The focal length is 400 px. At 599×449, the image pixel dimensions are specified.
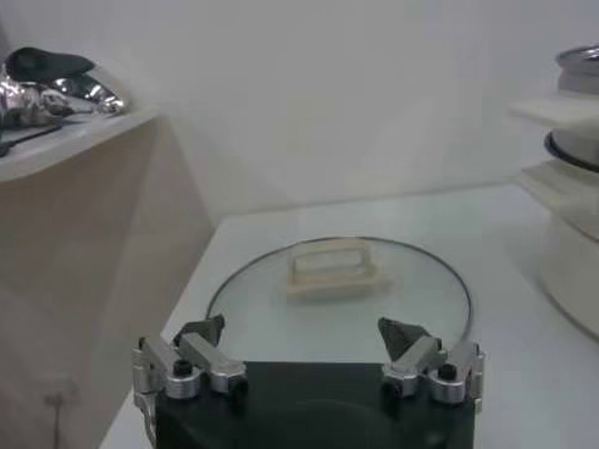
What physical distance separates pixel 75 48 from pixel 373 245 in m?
0.56

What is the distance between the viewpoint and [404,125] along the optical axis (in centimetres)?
64.4

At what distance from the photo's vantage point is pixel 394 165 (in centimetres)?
67.2

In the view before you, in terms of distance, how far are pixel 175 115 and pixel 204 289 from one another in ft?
1.05

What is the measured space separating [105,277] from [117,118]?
0.38 metres

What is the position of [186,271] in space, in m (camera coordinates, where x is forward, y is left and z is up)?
(0.779, 0.223, -0.092)

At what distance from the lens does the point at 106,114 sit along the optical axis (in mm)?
586

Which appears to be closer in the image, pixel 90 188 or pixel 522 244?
pixel 522 244

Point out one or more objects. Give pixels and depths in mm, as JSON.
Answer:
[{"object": "cover", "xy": [342, 293], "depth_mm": 449}]

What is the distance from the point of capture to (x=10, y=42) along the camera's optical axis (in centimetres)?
62.6

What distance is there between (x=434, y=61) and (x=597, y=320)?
1.389 feet

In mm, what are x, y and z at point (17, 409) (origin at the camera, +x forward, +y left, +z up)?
(985, 715, -468)

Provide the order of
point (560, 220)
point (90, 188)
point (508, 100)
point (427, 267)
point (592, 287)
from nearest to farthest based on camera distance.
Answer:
point (592, 287)
point (560, 220)
point (427, 267)
point (508, 100)
point (90, 188)

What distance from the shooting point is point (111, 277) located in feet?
2.61

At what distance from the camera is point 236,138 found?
0.67 meters

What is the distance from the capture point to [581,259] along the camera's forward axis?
335mm

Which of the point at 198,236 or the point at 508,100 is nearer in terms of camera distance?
the point at 508,100

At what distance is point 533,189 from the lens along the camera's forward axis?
0.33 metres
